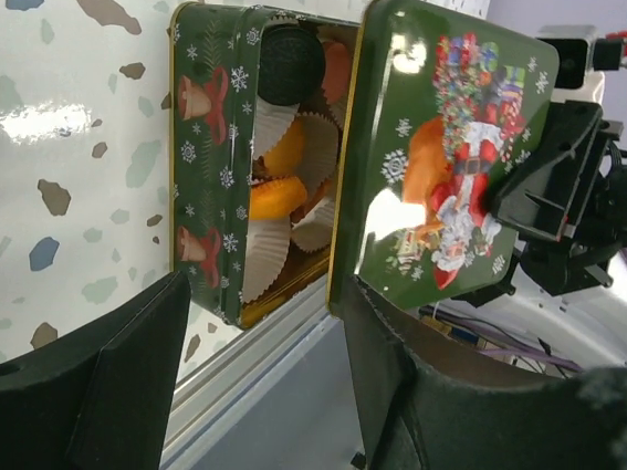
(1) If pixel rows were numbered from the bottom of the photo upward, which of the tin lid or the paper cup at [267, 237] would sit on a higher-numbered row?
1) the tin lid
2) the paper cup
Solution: 1
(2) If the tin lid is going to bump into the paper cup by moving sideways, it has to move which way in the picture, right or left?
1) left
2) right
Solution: 1
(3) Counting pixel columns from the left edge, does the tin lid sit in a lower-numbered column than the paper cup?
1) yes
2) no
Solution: 2
